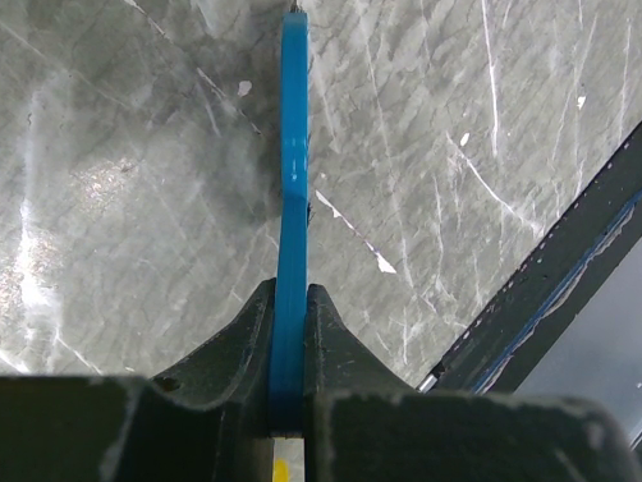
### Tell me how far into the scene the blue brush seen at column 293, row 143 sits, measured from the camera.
roughly 14.9 cm

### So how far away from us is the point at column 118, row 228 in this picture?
roughly 20.9 cm

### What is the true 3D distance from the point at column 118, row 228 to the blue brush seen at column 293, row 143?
roughly 10.0 cm

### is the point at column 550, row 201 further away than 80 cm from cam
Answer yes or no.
no

